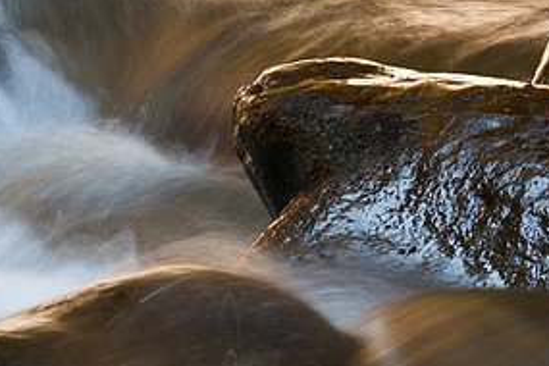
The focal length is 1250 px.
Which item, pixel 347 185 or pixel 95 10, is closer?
pixel 347 185

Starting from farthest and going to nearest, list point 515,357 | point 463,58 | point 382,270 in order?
point 463,58 > point 382,270 > point 515,357

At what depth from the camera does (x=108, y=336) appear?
9.56 ft

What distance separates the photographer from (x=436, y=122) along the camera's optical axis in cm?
349

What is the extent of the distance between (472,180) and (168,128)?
2.40m

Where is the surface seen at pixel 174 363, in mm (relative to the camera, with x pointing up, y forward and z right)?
(-409, 2839, -228)

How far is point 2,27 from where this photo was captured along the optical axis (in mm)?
6077

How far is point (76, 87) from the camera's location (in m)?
5.93

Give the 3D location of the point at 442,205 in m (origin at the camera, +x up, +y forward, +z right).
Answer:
(-0.06, 3.34, 0.45)

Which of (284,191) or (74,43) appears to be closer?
(284,191)

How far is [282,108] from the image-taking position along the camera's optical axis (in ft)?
12.5

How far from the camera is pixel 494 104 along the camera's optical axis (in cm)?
344

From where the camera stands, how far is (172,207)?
475 cm

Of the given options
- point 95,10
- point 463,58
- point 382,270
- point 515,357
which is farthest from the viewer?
point 95,10

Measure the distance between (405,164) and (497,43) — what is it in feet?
7.19

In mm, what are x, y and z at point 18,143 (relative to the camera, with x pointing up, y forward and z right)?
(172, 5446, -1114)

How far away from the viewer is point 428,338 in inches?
116

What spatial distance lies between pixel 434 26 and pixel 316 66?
188cm

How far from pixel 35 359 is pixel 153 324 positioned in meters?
0.31

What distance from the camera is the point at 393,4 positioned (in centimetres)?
620

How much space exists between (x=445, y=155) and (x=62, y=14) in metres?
3.44

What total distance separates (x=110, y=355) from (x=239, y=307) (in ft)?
1.21
